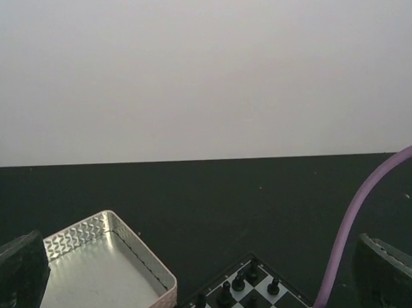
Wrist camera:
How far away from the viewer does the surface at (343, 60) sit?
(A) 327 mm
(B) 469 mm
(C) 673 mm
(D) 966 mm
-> C
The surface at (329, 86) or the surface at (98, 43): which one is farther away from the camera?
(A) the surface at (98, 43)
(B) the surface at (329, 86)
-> B
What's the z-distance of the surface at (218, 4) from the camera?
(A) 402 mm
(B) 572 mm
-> B
